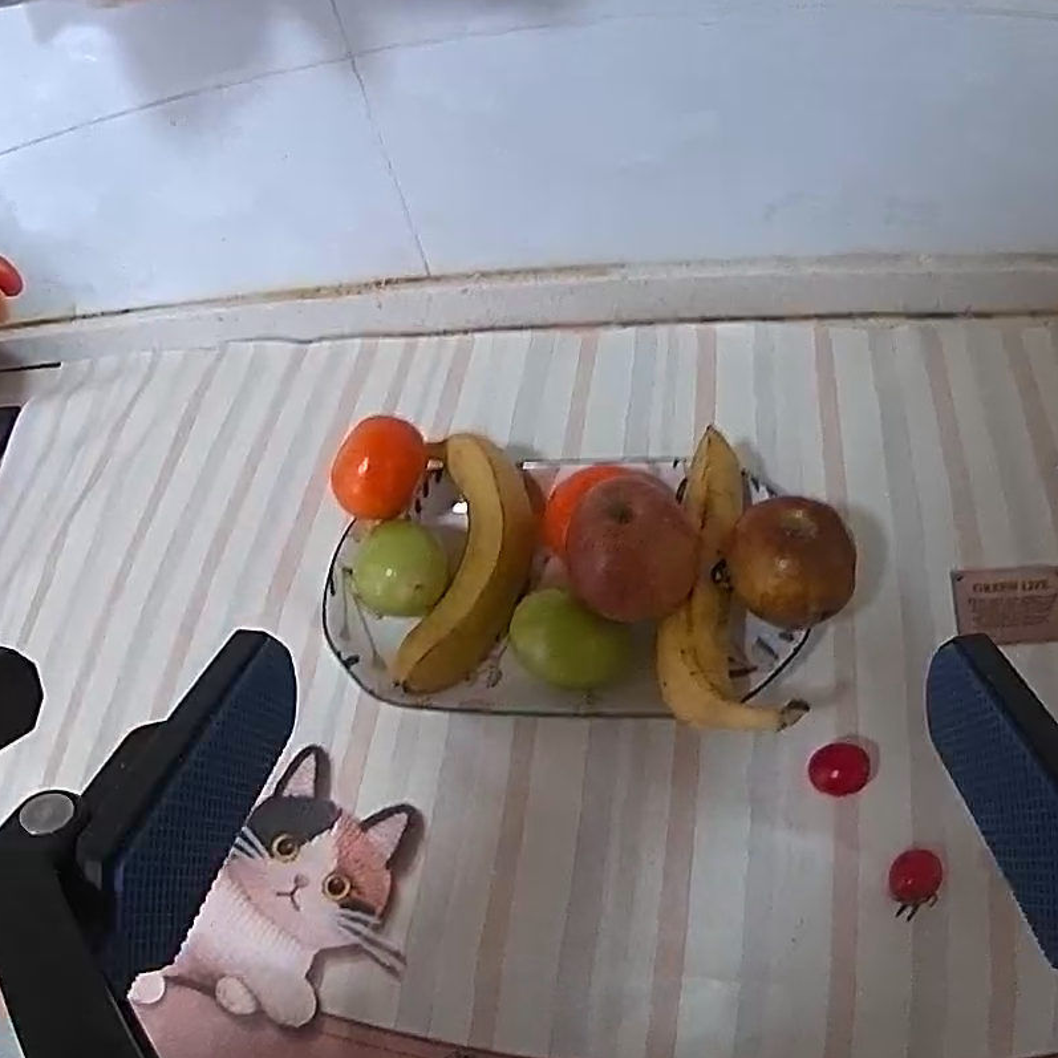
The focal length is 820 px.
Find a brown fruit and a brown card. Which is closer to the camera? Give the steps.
Brown fruit: at (794, 555), depth ≈ 36.8 cm
Brown card: at (1022, 603), depth ≈ 41.3 cm
Comparison: 36.8 < 41.3
Closer: brown fruit
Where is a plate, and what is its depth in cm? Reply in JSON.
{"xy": [359, 639], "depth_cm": 43.9}
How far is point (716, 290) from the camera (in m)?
0.571
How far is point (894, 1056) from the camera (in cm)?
27.3
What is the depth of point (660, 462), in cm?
48.1
